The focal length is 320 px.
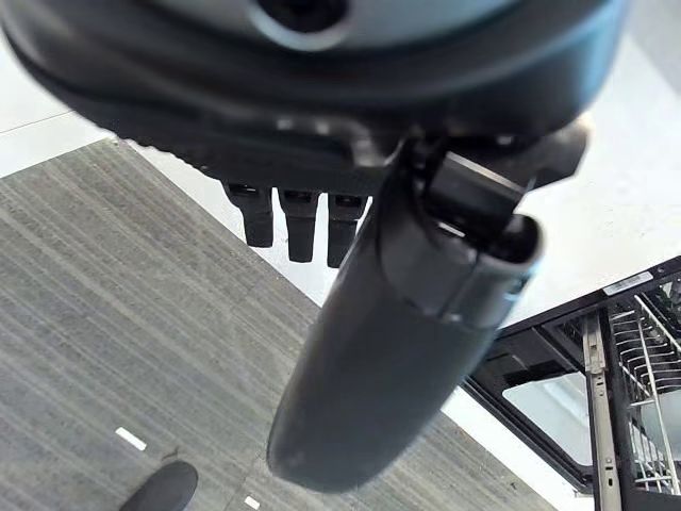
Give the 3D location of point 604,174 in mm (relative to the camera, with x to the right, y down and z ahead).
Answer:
(308, -114, 398)

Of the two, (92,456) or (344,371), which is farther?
(92,456)

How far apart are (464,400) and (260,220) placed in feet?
2.937

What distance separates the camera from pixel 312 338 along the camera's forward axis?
71 millimetres

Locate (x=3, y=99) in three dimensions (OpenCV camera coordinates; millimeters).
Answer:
(-535, -254, 478)

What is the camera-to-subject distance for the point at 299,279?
2.663 feet

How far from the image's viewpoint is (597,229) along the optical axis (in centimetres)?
44.6

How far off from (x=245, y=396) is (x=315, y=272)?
302 mm

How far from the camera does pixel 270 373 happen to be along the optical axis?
0.688 meters

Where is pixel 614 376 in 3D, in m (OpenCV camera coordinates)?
(0.343, 0.146, 0.427)

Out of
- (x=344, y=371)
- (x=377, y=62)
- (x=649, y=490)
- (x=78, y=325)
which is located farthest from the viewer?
(x=78, y=325)

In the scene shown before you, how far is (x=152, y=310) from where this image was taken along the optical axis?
61.9 centimetres

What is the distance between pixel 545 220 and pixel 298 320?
1.837 feet

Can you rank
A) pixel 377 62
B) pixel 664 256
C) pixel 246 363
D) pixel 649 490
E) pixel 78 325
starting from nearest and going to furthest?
pixel 377 62
pixel 649 490
pixel 664 256
pixel 78 325
pixel 246 363

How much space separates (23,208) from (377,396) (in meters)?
0.796

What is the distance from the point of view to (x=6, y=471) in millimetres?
420

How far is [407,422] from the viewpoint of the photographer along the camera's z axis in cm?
6.6

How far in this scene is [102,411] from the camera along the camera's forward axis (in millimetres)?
512

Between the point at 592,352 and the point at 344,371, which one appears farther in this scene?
the point at 592,352

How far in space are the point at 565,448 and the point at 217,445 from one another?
0.833 meters

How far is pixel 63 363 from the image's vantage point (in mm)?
511

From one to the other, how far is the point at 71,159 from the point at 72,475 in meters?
0.585
